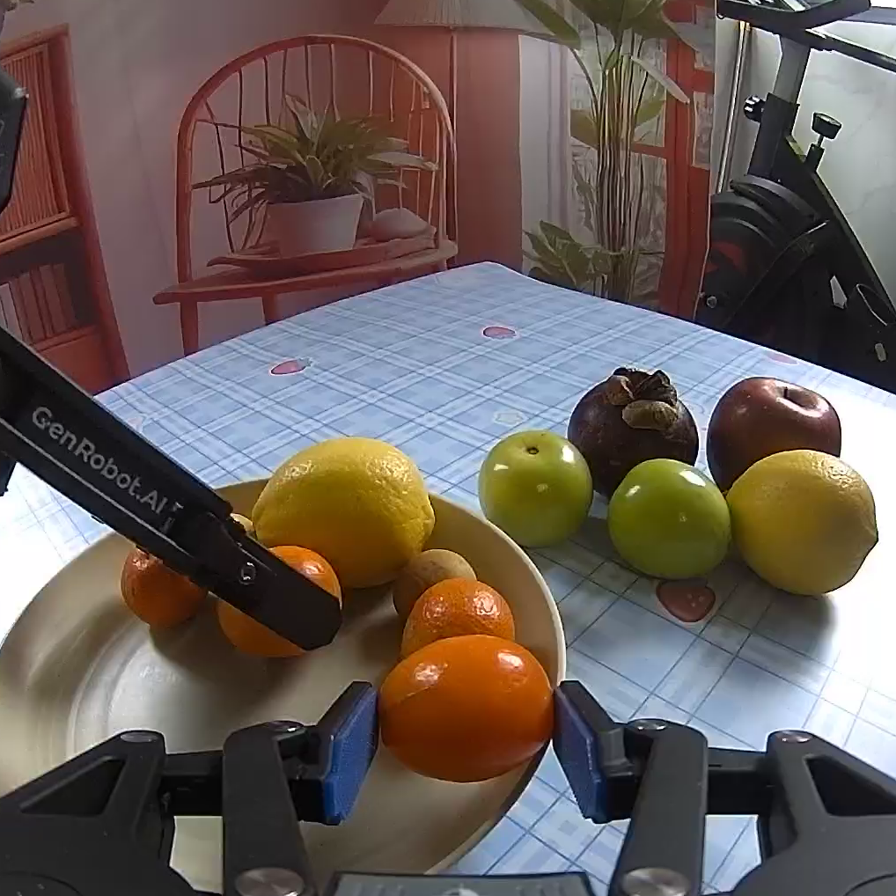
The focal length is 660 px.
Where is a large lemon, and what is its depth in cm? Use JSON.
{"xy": [350, 499], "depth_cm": 21.6}
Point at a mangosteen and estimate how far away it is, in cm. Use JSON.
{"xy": [634, 415], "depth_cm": 26.0}
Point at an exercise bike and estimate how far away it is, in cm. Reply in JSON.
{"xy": [781, 237], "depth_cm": 100.9}
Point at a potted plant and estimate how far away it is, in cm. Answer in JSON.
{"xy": [312, 173], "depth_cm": 81.6}
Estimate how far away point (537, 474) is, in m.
0.251
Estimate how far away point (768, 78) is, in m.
1.126
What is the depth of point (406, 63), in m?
0.757
